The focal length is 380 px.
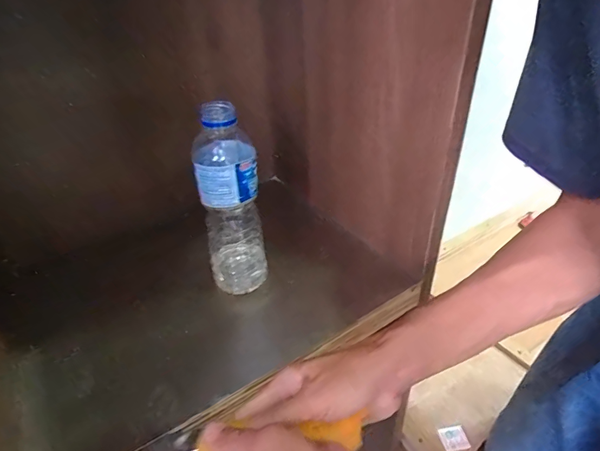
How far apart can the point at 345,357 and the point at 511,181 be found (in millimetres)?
1132

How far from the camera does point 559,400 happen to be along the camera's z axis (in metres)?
0.501

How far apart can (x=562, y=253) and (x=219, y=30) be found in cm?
40.2

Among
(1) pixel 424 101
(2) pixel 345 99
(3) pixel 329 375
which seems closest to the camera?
(3) pixel 329 375

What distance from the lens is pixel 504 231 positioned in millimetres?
1226

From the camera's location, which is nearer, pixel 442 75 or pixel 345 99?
pixel 442 75

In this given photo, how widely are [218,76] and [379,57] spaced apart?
200 millimetres

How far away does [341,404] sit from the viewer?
271 mm

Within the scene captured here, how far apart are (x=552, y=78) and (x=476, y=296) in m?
0.177

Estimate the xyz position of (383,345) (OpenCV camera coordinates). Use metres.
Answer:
(0.065, 0.093, 0.291)

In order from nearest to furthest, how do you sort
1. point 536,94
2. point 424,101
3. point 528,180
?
point 536,94 < point 424,101 < point 528,180

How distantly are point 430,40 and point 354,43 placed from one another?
9.9cm

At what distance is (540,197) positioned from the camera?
47.56 inches

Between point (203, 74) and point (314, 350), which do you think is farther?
point (203, 74)

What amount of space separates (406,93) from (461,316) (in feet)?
0.685

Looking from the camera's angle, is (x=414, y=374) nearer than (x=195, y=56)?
Yes

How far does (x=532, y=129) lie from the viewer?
0.330m

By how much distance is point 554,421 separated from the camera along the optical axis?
20.39 inches

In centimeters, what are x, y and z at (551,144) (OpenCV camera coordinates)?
(20.9, -6.7, 31.4)

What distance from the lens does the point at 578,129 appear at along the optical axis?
27.8 cm

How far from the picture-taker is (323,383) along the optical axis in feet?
0.906

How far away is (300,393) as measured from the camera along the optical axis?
0.281 meters

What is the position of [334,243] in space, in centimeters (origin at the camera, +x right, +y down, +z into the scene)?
(4.9, 2.6, 53.3)
